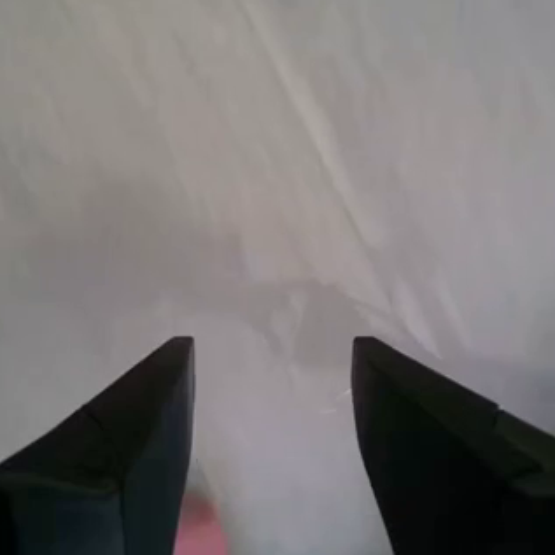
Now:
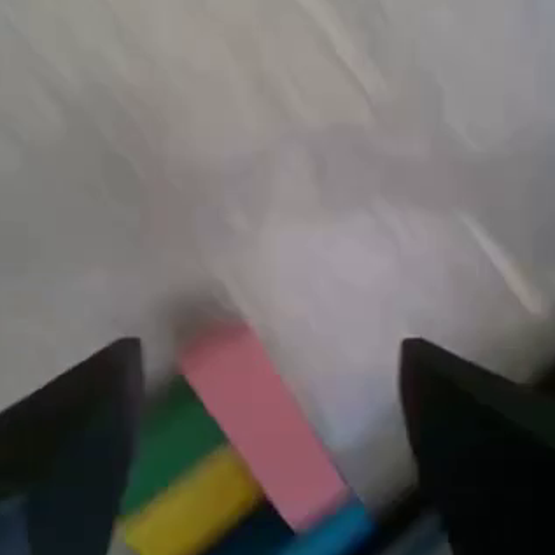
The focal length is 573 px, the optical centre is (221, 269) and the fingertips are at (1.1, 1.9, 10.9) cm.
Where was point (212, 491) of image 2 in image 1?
out of view
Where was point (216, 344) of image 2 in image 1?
[188, 524]
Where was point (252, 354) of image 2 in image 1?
[216, 544]
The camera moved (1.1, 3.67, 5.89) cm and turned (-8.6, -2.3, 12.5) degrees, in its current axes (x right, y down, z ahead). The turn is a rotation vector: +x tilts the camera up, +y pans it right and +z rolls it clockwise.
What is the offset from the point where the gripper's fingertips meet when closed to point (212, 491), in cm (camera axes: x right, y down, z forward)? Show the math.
In image 1: out of view, so can't triangulate
Depth by eye ~ 20.9 cm
Right of the camera = (x - centre x) * depth / focal length = (212 - 221) * 20.9 / 573 = -0.3 cm
Down from the camera = (y - centre y) * depth / focal length = (491 - 269) * 20.9 / 573 = 8.1 cm
Offset = (right, down, depth) - fingertips = (-0.3, 8.1, 20.9) - (1.1, 1.9, 10.9) = (-1.4, 6.2, 10.0) cm
If I closed now, would that point be between the fingertips? no
